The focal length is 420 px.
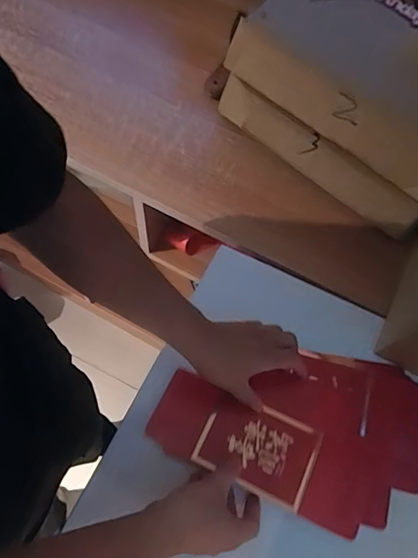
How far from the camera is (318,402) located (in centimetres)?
48.3

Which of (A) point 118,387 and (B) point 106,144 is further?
(A) point 118,387

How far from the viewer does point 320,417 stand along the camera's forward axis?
476 mm

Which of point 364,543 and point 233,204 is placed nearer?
point 364,543

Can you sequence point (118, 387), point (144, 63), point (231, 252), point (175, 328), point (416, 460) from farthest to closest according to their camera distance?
point (118, 387), point (144, 63), point (231, 252), point (416, 460), point (175, 328)

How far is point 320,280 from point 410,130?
0.196 meters

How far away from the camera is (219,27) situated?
70.7cm

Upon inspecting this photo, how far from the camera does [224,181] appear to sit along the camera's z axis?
0.616m

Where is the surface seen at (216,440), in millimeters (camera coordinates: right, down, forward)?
(6, 180, 449)

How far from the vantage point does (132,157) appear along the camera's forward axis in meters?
0.618

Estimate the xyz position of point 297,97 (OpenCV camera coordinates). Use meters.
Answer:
(0.103, -0.214, 0.553)

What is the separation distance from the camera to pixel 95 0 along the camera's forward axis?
30.42 inches

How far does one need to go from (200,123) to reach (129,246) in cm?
33.0

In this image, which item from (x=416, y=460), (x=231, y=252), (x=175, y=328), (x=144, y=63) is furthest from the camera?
(x=144, y=63)

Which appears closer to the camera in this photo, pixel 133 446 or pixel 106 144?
pixel 133 446

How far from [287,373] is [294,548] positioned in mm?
185

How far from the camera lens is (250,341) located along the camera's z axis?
439 millimetres

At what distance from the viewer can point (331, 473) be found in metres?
0.442

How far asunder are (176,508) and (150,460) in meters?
0.135

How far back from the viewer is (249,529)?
383 mm

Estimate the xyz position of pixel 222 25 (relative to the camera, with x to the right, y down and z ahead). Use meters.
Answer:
(0.015, -0.383, 0.704)

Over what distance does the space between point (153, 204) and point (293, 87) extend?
22.7 cm

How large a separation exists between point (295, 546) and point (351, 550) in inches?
2.24
